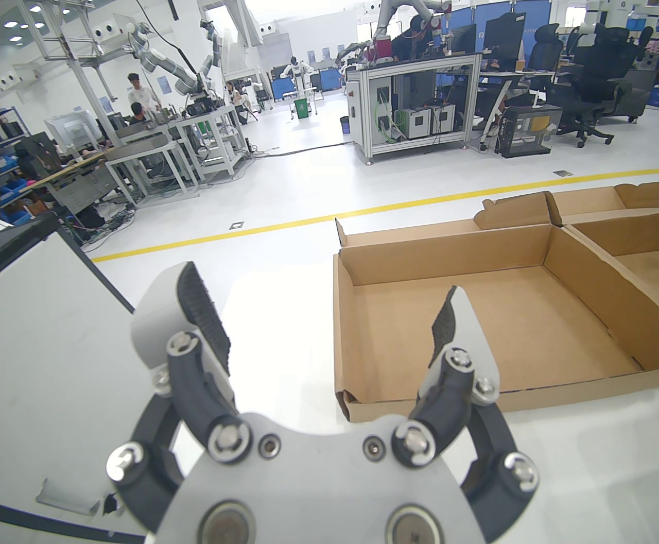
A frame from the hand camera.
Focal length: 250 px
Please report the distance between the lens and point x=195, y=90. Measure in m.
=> 2.97
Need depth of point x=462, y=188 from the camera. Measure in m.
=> 2.13
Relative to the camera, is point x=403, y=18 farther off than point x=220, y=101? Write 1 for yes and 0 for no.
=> 0
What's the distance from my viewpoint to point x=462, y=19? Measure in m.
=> 2.62
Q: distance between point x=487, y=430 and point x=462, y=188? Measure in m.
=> 2.52
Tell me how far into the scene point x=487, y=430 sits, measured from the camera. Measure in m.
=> 0.07
